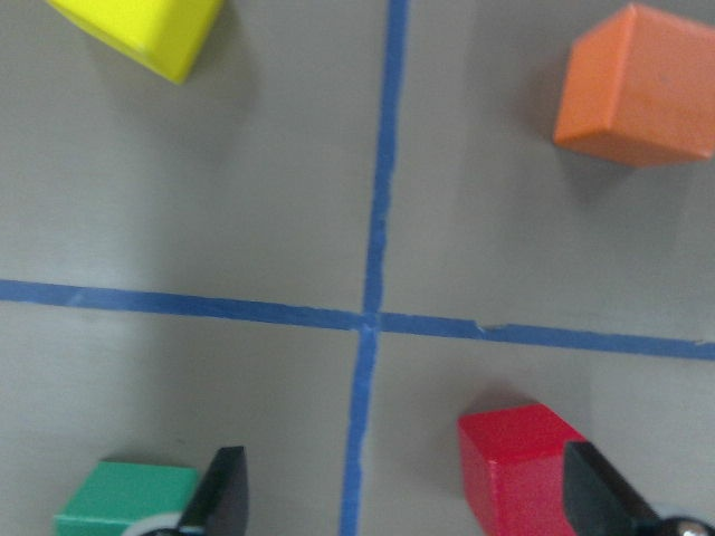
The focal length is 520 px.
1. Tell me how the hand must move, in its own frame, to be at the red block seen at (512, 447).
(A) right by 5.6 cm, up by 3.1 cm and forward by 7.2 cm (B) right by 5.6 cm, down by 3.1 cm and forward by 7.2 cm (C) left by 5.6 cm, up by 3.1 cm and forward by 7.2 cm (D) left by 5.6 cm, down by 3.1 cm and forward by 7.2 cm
(B)
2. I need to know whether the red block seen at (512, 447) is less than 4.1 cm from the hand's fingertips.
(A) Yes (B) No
(B)
